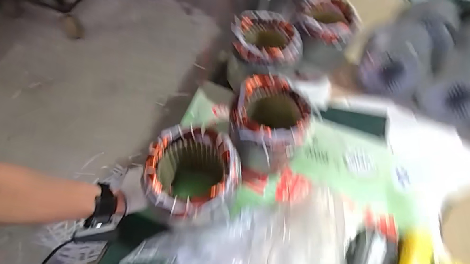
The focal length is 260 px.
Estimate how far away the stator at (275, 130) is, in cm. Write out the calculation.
Endpoints: (270, 74), (270, 173)
True span ~ 19.8 cm
Apparent span = 173 - 74 = 99 px
Depth = focal length * true span / apparent span = 260 * 19.8 / 99 = 52.0 cm
